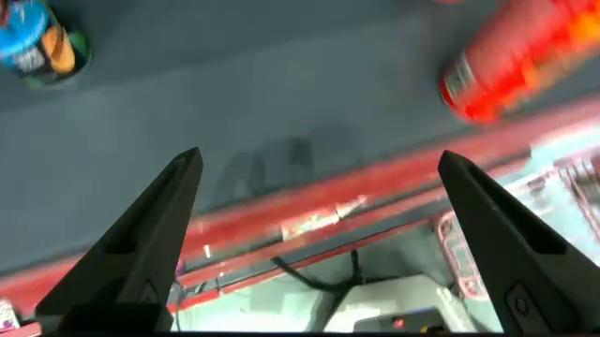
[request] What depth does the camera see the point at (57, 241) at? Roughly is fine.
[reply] 22cm.
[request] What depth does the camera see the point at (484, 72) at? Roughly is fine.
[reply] 23cm.
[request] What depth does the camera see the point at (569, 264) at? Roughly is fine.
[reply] 7cm.
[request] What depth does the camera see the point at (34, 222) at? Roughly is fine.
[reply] 23cm.
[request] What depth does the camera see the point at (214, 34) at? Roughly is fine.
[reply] 29cm.
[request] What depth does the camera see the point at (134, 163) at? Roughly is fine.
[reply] 25cm.
